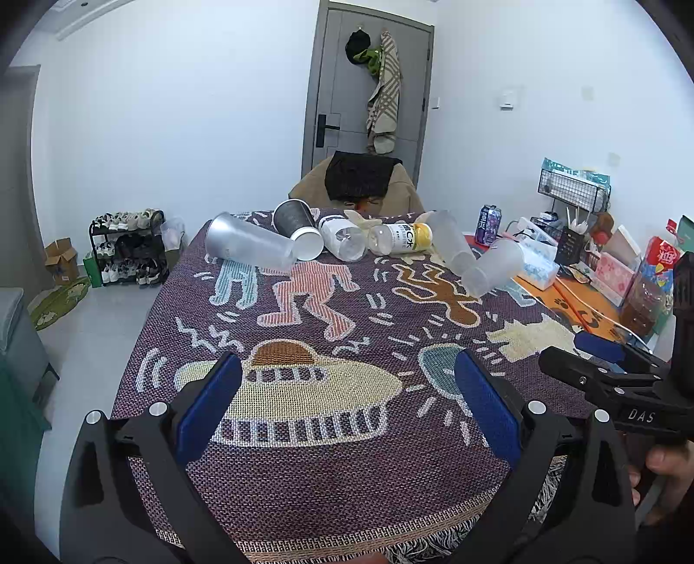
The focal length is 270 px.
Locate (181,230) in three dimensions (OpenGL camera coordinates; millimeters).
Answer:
(-1215, 347, -1659)

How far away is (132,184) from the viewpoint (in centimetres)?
139.0

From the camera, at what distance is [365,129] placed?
1675 millimetres

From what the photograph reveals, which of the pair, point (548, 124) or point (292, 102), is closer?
point (548, 124)

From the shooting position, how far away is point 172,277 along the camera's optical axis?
350 millimetres

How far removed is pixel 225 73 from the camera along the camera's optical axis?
1240 millimetres

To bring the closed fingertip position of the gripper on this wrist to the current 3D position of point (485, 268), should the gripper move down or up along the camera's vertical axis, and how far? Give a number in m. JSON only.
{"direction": "up", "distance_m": 0.052}

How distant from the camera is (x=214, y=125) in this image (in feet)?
4.617

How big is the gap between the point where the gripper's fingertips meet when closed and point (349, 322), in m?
0.215

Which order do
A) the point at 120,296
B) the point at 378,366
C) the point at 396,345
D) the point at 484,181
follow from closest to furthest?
the point at 378,366 < the point at 396,345 < the point at 484,181 < the point at 120,296

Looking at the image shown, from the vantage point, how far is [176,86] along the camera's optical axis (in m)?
1.168

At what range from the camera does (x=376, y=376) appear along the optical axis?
26.8 centimetres

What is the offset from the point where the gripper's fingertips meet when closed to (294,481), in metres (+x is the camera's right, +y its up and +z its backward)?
(-0.041, -0.123, -0.029)

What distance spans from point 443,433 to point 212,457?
20.6 centimetres

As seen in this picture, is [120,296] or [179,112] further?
[120,296]

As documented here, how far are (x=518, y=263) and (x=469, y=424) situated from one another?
1.212 ft

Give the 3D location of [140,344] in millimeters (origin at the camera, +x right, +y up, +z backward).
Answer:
(-230, -74, -224)

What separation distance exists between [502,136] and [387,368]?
1371 mm

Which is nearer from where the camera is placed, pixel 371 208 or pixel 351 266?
pixel 351 266

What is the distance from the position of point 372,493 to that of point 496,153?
148.9 centimetres

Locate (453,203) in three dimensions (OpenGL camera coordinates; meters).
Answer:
(0.683, 0.478, -1.564)

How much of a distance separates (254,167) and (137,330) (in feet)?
4.267

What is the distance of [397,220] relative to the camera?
0.673 metres

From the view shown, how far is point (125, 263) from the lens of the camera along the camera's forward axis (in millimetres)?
1486

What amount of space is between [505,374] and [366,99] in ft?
6.178

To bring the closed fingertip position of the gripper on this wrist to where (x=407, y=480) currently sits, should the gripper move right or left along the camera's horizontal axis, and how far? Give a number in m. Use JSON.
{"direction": "right", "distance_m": 0.049}

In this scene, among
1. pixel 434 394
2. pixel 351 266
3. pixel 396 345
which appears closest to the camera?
pixel 434 394
